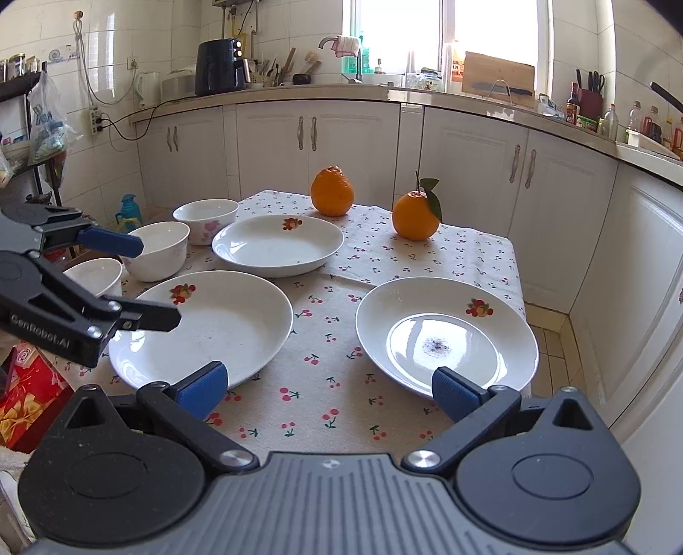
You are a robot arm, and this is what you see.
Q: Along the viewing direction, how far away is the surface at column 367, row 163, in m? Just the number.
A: 1.147
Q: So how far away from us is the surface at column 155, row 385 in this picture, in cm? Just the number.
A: 9.0
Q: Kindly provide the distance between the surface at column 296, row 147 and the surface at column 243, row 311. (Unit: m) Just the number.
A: 1.093
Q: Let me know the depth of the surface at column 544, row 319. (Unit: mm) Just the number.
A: 1126
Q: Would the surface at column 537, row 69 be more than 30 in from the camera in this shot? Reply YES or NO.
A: YES.
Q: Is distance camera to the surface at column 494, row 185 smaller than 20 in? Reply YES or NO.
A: NO.
